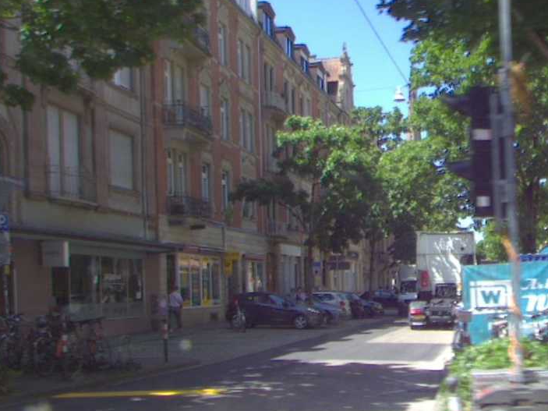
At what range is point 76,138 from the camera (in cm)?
2742

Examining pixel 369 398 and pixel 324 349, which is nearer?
pixel 369 398

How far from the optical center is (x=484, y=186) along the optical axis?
6.67 m

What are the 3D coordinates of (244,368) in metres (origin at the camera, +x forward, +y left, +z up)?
(16.01, 0.59, -3.24)

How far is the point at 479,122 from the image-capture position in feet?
22.0

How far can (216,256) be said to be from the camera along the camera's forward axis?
37.5 m

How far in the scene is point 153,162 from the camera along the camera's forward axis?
32047mm

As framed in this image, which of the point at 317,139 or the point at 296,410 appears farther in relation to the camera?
the point at 317,139

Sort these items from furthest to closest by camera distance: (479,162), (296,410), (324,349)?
(324,349) > (296,410) > (479,162)

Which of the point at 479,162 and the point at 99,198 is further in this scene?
the point at 99,198

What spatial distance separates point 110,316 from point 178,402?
17420 millimetres

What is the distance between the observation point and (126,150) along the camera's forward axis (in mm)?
30747

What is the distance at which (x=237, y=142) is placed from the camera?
136 ft

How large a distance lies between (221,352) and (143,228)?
11.8m

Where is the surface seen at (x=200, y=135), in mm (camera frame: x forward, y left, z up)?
(34102, 2937, 2778)

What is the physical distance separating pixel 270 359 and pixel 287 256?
31.6 m

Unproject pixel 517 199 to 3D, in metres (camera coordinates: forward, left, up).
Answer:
(35.70, -11.64, 0.39)

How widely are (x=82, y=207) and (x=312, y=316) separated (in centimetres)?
933

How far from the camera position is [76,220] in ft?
87.8

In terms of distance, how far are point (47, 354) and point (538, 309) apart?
9.31 metres

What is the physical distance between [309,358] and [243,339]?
6827mm

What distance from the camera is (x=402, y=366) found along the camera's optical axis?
15.8 m

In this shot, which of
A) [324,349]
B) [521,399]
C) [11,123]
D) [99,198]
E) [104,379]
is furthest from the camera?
[99,198]
